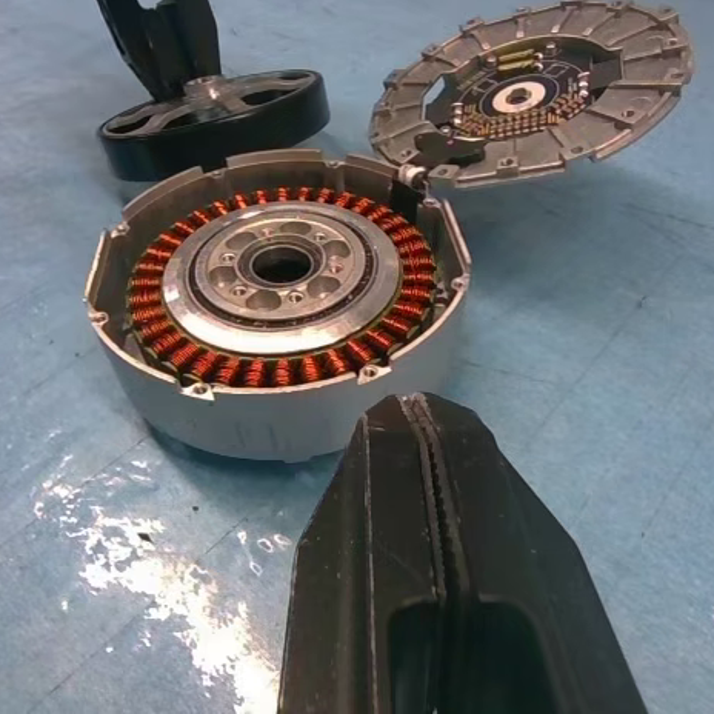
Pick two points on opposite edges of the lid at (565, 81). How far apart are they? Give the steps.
True span ≈ 9.3 cm
Edges: (370, 134), (689, 49)
Span in pixels = √((689 − 370)² + (134 − 49)²) = 330 px
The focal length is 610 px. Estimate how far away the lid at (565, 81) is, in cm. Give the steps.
Depth = focal length × true span / span in pixels = 610 × 9.3 / 330 = 17.2 cm
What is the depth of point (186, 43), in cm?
22.1
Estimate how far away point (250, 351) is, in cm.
14.1
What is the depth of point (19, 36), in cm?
34.5
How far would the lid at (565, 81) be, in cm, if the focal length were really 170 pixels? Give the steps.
Depth = focal length × true span / span in pixels = 170 × 9.3 / 330 = 4.8 cm
